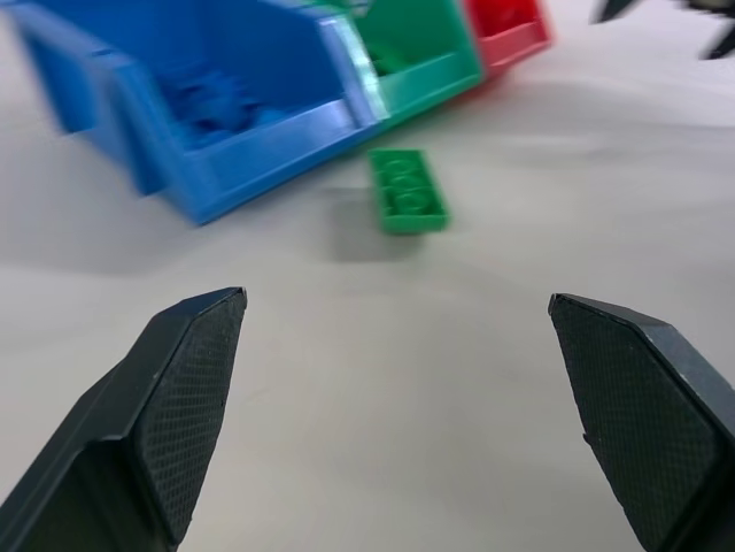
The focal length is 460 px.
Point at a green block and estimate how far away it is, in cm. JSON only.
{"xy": [411, 207], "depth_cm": 21.8}
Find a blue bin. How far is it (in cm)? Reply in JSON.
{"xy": [218, 98], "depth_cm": 28.4}
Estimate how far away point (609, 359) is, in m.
0.079
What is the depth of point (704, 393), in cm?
6.1
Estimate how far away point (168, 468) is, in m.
0.063
